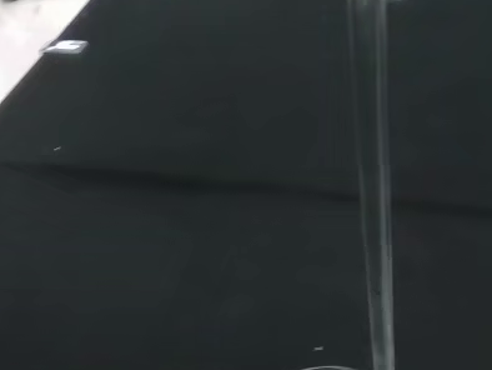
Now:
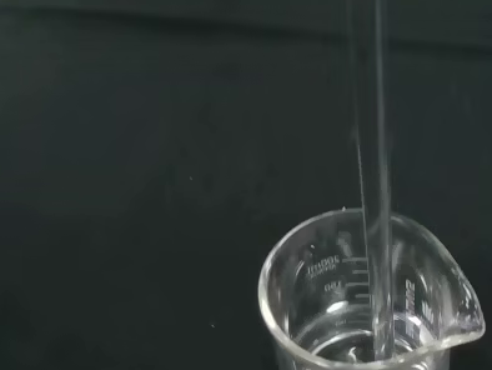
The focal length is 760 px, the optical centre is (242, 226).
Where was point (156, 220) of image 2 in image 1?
[158, 360]
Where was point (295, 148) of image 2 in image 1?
[276, 292]
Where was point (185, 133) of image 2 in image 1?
[181, 279]
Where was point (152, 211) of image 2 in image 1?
[154, 352]
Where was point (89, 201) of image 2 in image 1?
[99, 343]
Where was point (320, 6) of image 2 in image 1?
[294, 164]
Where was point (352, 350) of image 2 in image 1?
out of view
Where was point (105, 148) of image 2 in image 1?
[112, 293]
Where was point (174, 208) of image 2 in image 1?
[173, 348]
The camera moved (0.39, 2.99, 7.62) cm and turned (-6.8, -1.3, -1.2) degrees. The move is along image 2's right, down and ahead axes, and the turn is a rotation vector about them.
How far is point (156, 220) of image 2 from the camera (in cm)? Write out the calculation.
Same point in image 1: (158, 360)
Lens distortion: small
With the camera's turn undone = (158, 360) rotated by (6.8, 1.3, 1.2) degrees = (175, 267)
Parallax in y = 267 − 220 = 47 px
Pixels from centre = 267 − 226 = 41 px
Depth = (focal length × move down − pixels from centre × move ahead) / parallax = (760 × 2.99 − 41 × 7.62) / 47 = (2272.4 − 312.42) / 47 = 1959.98 / 47 = 41.7 cm
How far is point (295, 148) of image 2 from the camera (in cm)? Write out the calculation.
Same point in image 1: (276, 292)
Lens distortion: small
With the camera's turn undone = (276, 292) rotated by (6.8, 1.3, 1.2) degrees = (293, 203)
Parallax in y = 203 − 148 = 55 px
Pixels from centre = 203 − 226 = -23 px
Depth = (focal length × move down − pixels from centre × move ahead) / parallax = (760 × 2.99 − (-23) × 7.62) / 55 = (2272.4 − (-175.26)) / 55 = 2447.66 / 55 = 44.5 cm
